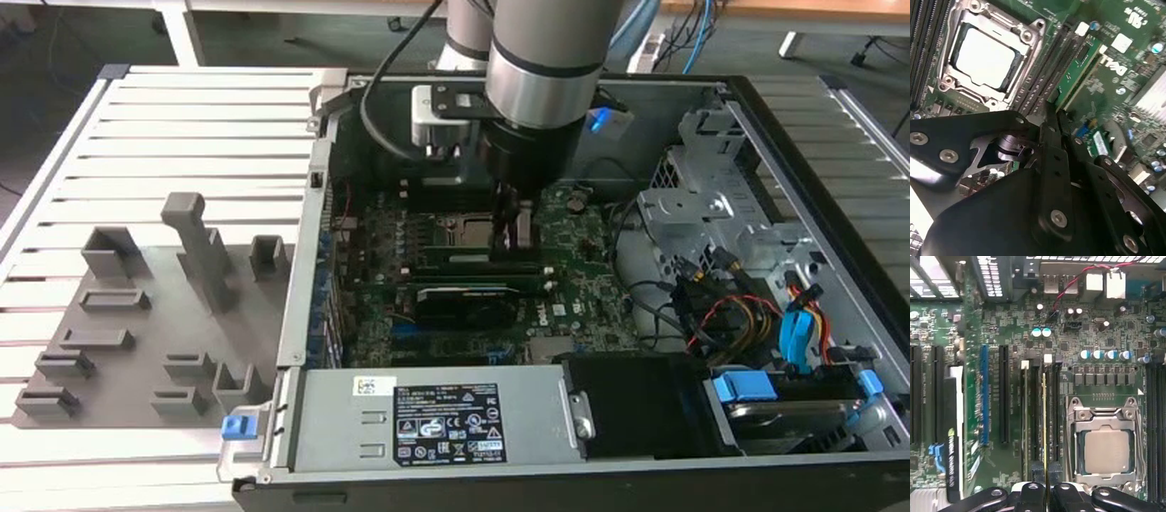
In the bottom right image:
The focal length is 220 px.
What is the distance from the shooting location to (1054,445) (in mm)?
210

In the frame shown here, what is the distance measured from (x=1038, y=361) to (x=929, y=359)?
0.101 m

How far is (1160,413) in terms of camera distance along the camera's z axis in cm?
22.2

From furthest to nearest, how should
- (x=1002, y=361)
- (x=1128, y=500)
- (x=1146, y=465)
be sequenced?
1. (x=1146, y=465)
2. (x=1002, y=361)
3. (x=1128, y=500)

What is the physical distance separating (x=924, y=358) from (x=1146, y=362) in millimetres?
210

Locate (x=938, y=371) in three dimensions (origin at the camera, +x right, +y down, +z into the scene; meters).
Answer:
(-0.089, -0.012, 0.196)

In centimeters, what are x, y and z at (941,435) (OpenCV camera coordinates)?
(-8.8, 4.6, 19.7)

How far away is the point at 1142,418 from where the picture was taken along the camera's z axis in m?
0.222

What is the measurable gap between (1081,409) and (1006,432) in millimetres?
74

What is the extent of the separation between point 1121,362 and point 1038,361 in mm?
86

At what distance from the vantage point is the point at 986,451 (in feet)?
0.680

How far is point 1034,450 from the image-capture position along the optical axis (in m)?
0.207

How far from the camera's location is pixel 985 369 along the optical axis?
202mm

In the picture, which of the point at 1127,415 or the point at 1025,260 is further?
the point at 1127,415

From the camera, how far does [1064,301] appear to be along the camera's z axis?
0.213 m

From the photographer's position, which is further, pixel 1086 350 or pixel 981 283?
pixel 1086 350

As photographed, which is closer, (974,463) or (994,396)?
(974,463)

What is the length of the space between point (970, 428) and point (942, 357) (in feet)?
0.283

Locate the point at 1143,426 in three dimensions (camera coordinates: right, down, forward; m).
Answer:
(0.105, 0.043, 0.223)

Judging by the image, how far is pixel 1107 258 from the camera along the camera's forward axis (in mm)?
178

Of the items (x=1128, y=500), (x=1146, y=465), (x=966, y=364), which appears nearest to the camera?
(x=1128, y=500)

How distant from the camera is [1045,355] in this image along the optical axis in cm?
19.5

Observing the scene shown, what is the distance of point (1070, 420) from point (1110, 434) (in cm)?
3.9
